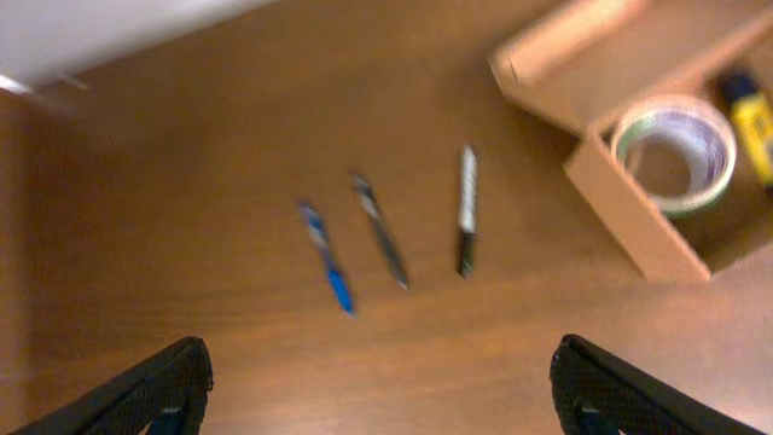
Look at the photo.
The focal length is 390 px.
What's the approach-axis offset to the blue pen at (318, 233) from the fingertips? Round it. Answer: 33 centimeters
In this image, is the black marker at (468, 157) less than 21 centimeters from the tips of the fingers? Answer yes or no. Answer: no
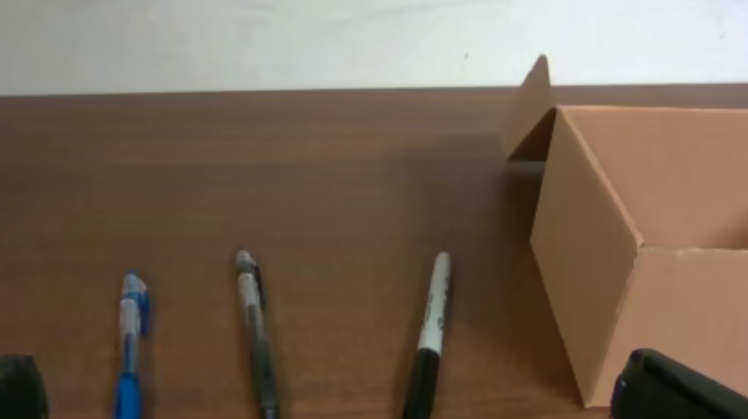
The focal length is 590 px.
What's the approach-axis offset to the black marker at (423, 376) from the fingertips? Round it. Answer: 15 centimeters
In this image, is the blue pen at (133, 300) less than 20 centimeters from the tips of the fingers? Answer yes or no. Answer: no
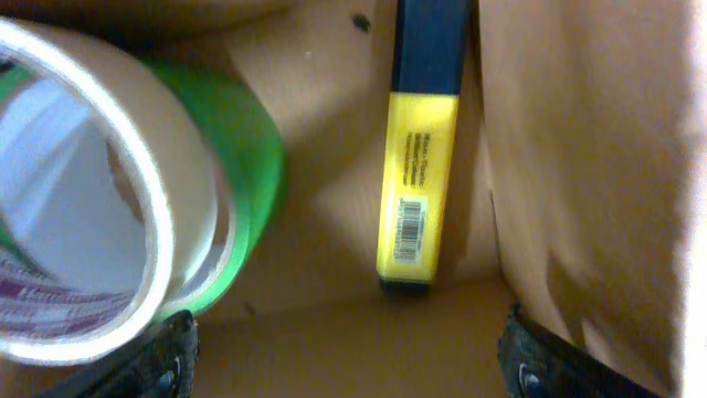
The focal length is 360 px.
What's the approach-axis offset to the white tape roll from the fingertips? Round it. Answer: 1 centimeter
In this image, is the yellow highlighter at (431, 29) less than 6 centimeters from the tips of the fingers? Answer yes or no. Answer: no
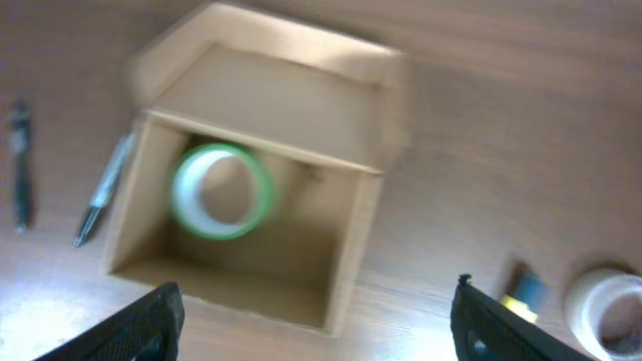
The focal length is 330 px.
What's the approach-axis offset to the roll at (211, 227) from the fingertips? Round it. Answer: 21 centimeters
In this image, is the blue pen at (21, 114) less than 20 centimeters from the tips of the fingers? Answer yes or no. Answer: no
